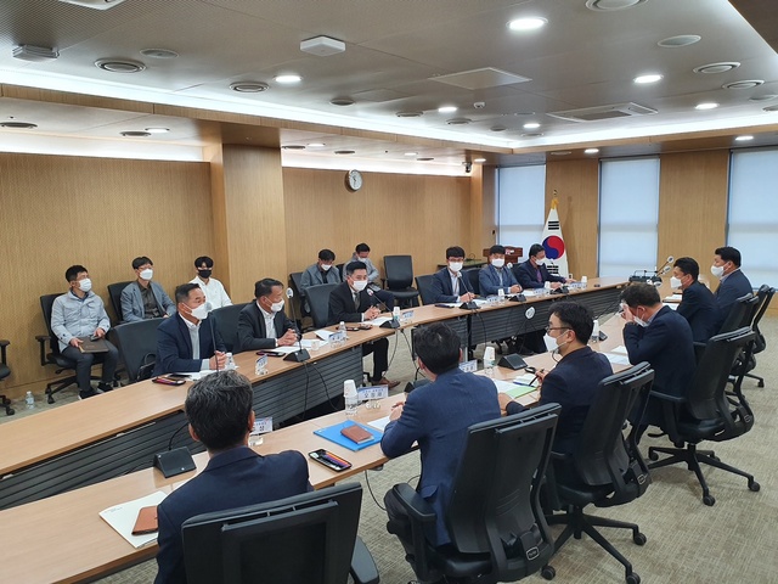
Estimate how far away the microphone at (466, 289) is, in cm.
587.4
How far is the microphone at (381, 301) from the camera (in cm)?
510.6
